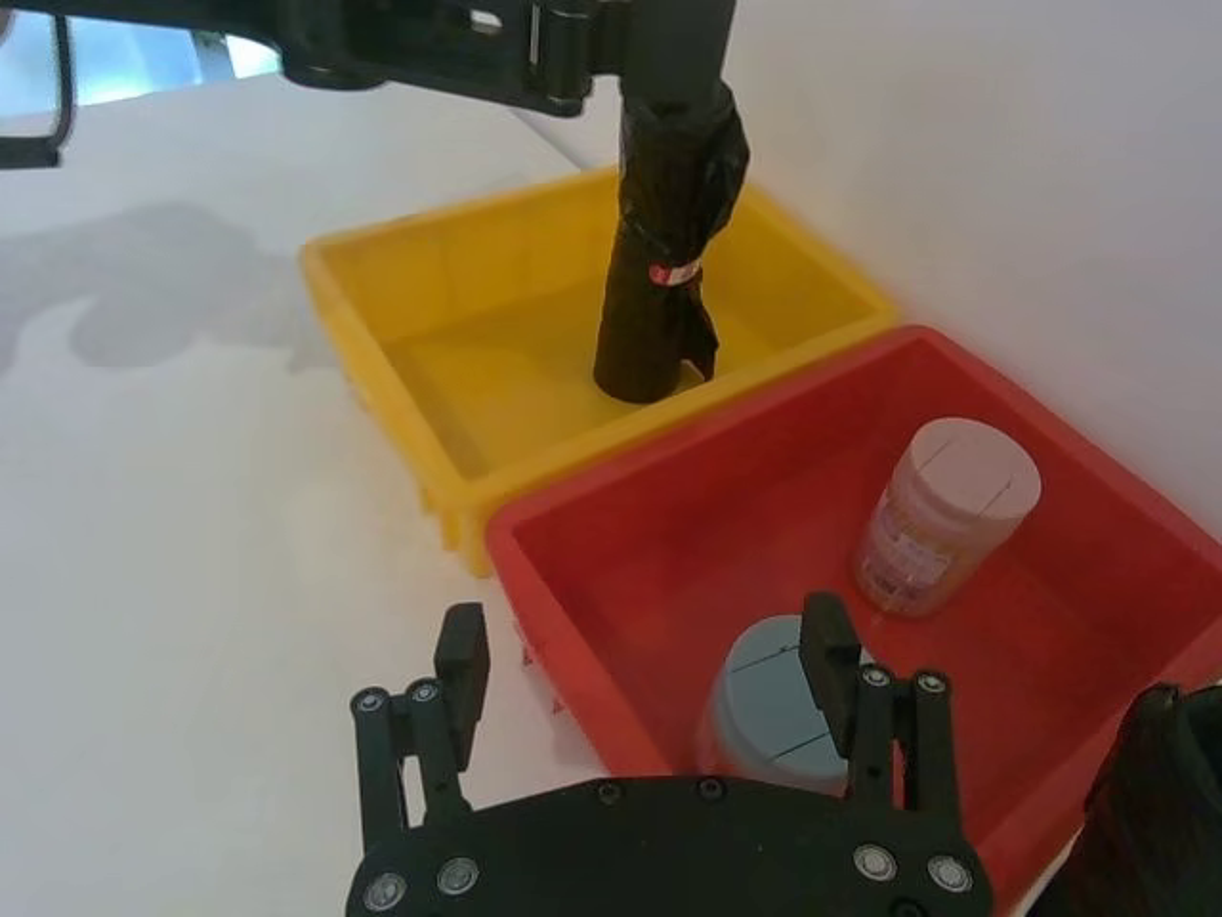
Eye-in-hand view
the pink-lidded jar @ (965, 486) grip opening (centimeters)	4.5
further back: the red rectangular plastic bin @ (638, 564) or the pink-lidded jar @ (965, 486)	red rectangular plastic bin
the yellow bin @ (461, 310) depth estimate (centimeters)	42.1
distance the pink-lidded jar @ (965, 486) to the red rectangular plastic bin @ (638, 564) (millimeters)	135
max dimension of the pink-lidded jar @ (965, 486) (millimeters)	87
